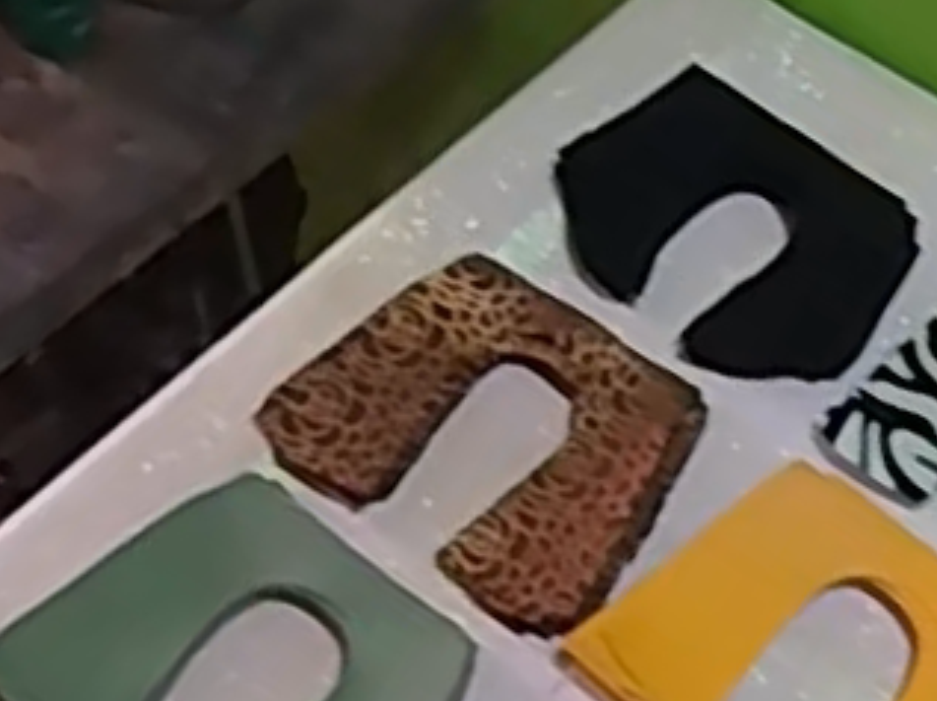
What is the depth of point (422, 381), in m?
0.690
